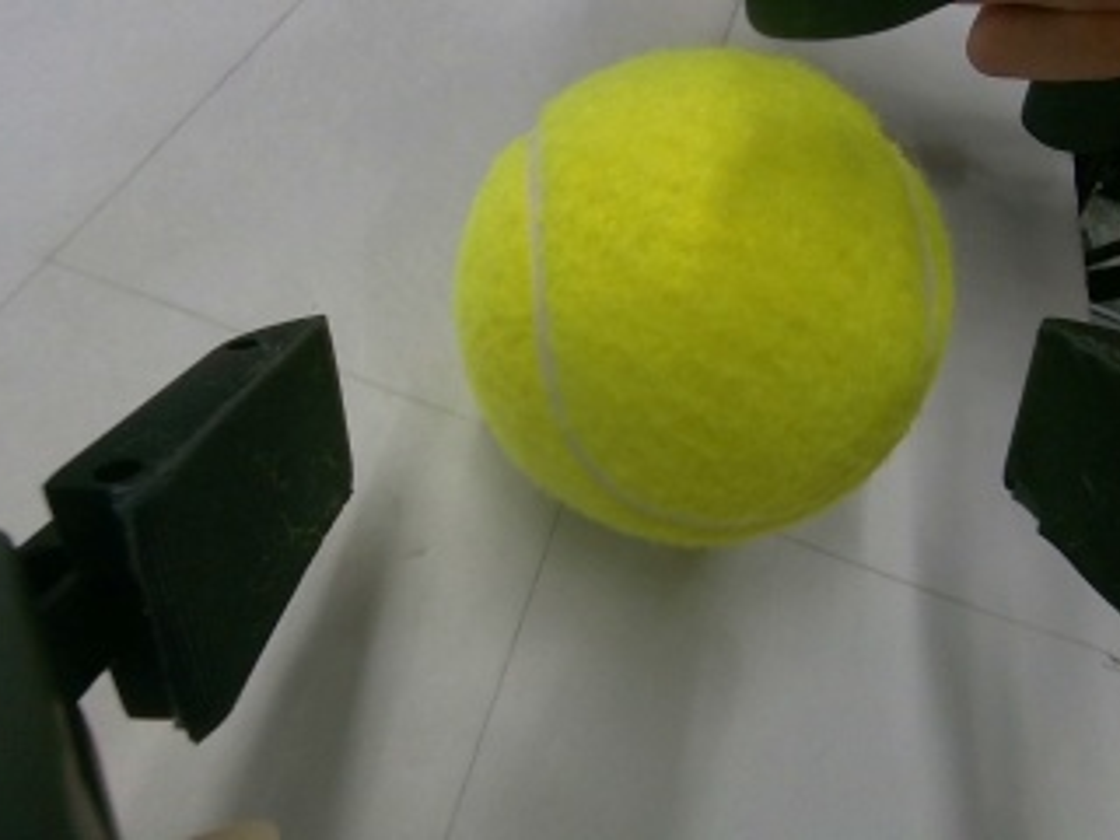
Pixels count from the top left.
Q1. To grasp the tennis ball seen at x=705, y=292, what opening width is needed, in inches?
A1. 2.4in

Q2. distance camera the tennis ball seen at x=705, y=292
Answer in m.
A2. 0.079m

